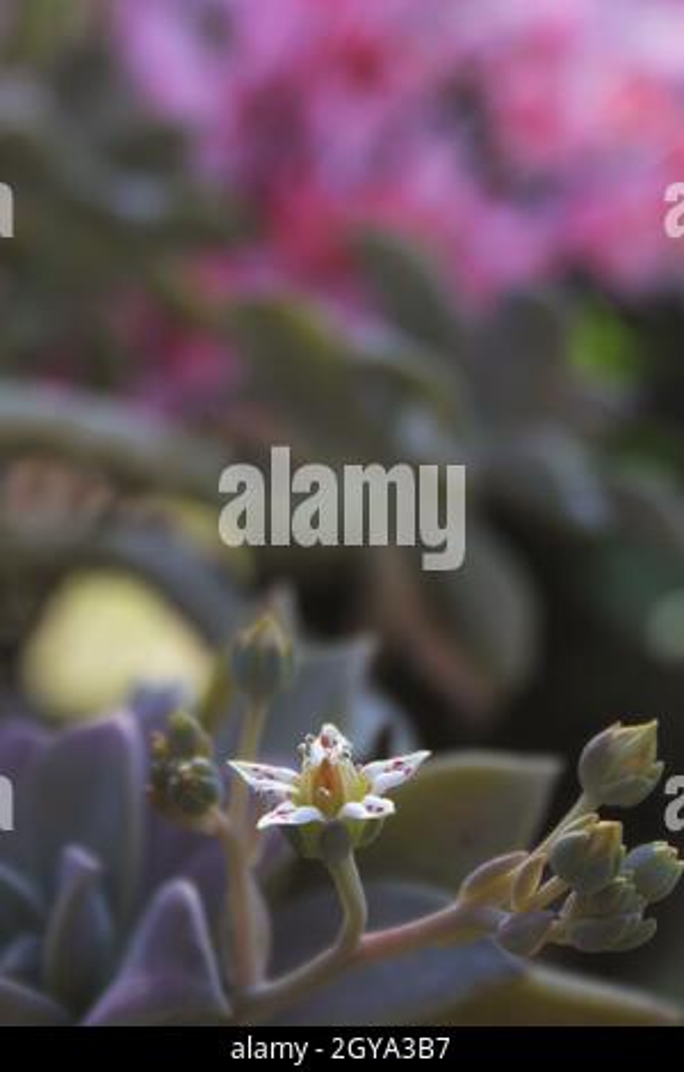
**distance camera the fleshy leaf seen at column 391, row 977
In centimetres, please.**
Approx. 28.2 cm.

